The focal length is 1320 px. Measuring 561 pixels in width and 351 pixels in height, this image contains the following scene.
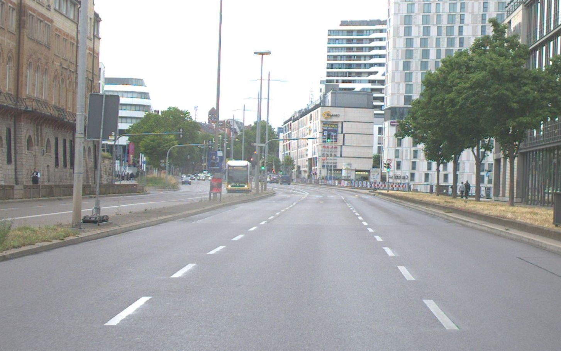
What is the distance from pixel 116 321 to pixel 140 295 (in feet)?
10.5

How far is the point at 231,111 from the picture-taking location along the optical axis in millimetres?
72985

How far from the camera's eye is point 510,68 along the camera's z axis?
62.7 m

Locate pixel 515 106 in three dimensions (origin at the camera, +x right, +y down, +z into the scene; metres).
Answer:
(11.47, -3.33, 64.31)

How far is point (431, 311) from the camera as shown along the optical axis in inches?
576

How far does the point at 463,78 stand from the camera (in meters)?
78.3

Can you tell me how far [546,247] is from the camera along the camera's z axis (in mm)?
27429

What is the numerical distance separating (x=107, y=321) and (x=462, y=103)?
66674mm

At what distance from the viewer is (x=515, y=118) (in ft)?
212

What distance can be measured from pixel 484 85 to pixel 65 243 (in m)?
39.8

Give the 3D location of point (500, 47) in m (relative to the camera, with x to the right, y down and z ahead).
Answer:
(10.96, -6.32, 65.59)

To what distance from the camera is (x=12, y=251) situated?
22649 millimetres

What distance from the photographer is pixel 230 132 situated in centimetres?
7298

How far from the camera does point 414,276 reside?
63.6 feet

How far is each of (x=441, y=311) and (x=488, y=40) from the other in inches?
2638

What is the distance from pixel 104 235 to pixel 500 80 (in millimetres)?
36222

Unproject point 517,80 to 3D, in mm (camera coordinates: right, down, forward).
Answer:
(11787, -4650, 65467)
